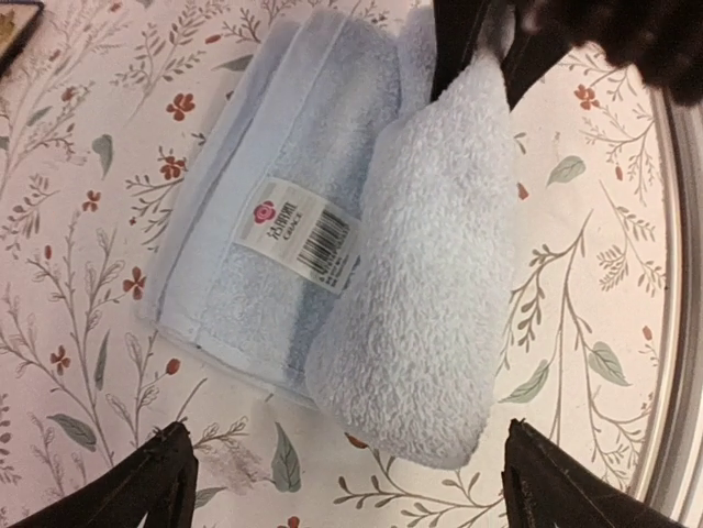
What horizontal direction, left or right, takes the towel seen at (401, 365) to the white sewn label in this picture? Left.
Is advancing the gripper 20 cm too little to take its fingertips up to the white sewn label? No.
Is the towel seen at (401, 365) at a larger or smaller distance from the camera than the white sewn label? Say farther or closer. Closer.
The white sewn label is the goal: which vertical direction on screen gets the towel seen at (401, 365) there? Up.
